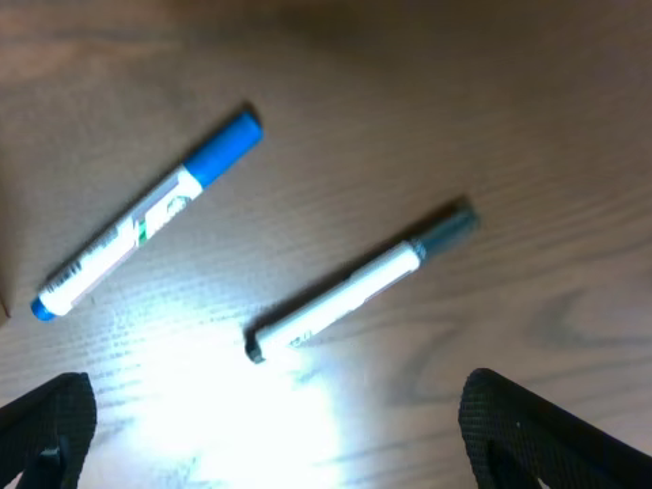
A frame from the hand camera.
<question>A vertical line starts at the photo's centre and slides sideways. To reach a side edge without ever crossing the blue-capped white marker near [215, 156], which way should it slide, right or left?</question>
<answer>right</answer>
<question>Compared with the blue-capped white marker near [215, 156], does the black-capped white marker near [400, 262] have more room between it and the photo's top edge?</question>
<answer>yes</answer>
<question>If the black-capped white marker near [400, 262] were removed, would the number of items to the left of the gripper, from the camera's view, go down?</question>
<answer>no</answer>
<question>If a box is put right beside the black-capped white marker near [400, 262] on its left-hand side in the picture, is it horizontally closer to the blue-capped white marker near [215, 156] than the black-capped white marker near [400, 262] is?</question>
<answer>yes</answer>
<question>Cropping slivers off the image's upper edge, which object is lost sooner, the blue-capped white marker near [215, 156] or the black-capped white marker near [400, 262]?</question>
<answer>the blue-capped white marker</answer>
